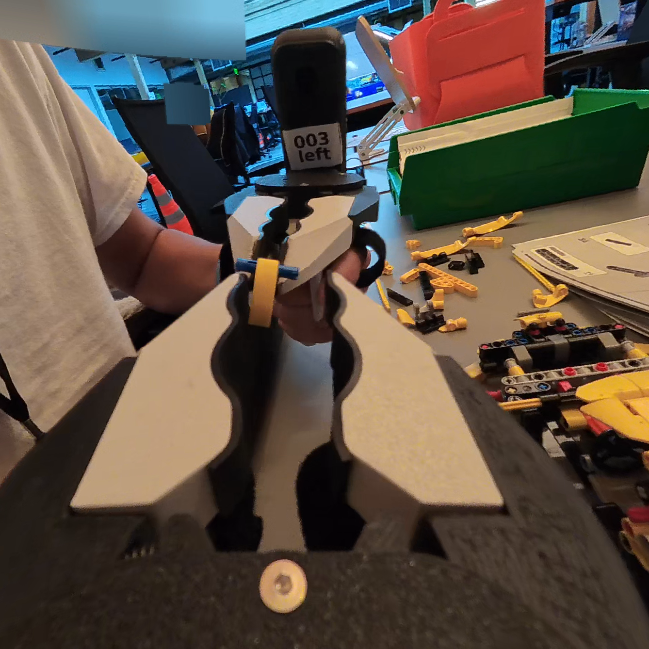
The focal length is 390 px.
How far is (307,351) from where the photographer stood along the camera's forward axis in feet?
1.167

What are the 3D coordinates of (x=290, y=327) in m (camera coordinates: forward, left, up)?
(0.268, 0.025, -0.002)

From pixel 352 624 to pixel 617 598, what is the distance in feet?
0.119

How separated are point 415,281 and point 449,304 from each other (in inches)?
2.49

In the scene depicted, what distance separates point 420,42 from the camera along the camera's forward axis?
924 mm

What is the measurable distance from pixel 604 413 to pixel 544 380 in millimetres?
74

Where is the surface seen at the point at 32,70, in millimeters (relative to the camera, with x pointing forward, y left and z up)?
(284, 231, 201)

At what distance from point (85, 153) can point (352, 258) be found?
0.281m

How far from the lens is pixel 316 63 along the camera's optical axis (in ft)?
0.742

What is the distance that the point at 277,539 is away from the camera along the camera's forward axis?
208 mm

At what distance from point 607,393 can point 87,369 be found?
1.098 ft

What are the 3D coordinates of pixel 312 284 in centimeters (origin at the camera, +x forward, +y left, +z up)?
(19.8, 0.7, 2.0)

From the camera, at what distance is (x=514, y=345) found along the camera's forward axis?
10.56 inches

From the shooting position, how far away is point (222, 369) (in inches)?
3.54

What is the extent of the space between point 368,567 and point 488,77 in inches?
44.46

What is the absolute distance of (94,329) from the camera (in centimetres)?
31.6

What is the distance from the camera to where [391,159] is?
68.2 cm

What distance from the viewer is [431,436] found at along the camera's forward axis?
0.252 feet
